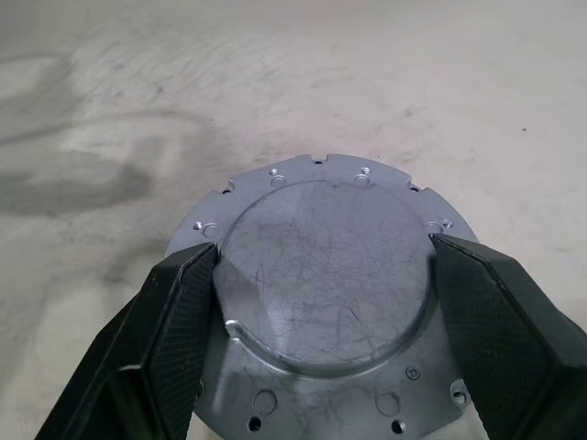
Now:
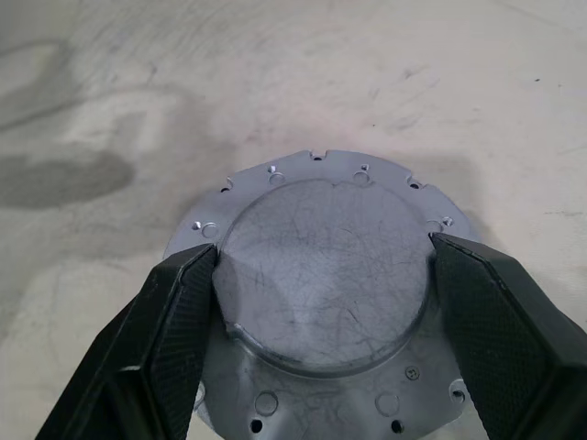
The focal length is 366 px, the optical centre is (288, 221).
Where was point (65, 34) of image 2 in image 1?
[68, 49]
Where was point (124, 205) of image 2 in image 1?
[124, 217]
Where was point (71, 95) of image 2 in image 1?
[72, 106]
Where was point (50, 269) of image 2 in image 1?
[39, 280]
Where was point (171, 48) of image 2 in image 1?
[179, 70]
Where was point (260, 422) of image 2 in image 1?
moved
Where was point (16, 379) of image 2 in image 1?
out of view
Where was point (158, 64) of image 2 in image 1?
[164, 84]
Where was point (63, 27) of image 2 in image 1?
[67, 43]
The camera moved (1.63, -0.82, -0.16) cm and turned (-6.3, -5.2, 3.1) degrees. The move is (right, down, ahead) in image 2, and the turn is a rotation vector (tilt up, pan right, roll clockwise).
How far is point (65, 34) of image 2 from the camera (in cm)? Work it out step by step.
In image 1: (68, 49)
Lens distortion: small
Corrected for the turn = (68, 49) rotated by (6.3, 5.2, -3.1) degrees = (90, 19)
Disparity in x = 90 - 65 = 25 px
Pixels from centre = 90 - 288 = -198 px
Depth = (focal length × move right - pixels from centre × move ahead) / disparity = (366 × 1.63 - (-198) × (-0.16)) / 25 = (596.58 - 31.68) / 25 = 564.9 / 25 = 22.6 cm
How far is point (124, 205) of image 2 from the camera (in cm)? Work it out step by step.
In image 1: (124, 217)
Lens distortion: small
Corrected for the turn = (124, 217) rotated by (6.3, 5.2, -3.1) degrees = (161, 185)
Disparity in x = 161 - 124 = 37 px
Pixels from centre = 161 - 288 = -127 px
Depth = (focal length × move right - pixels from centre × move ahead) / disparity = (366 × 1.63 - (-127) × (-0.16)) / 37 = (596.58 - 20.32) / 37 = 576.26 / 37 = 15.6 cm
